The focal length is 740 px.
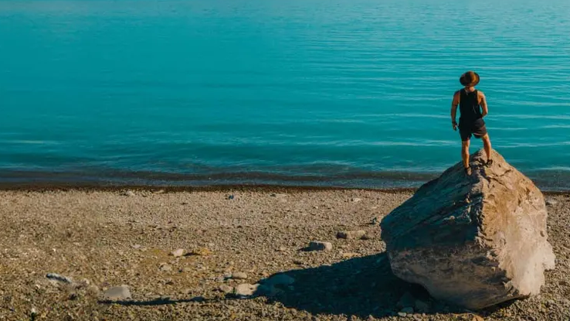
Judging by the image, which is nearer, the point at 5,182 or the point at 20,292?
the point at 20,292

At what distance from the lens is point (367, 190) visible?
25.2 m

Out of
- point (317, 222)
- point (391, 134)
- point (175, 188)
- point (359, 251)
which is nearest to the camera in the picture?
point (359, 251)

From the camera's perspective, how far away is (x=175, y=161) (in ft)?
98.8

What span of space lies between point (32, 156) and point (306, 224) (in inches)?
636

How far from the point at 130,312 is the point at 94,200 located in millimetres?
10429

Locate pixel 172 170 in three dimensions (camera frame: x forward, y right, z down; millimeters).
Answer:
(28797, -4428, 403)

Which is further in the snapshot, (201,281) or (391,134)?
(391,134)

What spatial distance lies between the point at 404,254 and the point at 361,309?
3.95ft

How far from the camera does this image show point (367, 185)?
89.1 ft

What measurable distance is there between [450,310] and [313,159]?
1814cm

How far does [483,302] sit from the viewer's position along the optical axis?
41.5ft

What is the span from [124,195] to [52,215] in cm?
397

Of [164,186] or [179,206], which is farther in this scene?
[164,186]

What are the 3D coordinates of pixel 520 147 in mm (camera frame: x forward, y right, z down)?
(33158, 10222, -550)

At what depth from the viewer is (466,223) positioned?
1217 cm

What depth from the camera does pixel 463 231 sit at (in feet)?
40.0

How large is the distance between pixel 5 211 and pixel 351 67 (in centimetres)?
4888

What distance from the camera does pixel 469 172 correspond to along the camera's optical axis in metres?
13.4

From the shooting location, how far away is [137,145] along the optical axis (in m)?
33.0

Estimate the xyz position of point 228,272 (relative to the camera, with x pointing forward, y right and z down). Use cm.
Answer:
(1479, -116, 225)

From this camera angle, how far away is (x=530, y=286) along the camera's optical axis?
43.2 ft

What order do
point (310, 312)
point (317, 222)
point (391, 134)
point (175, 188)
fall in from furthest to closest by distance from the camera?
point (391, 134) > point (175, 188) > point (317, 222) > point (310, 312)
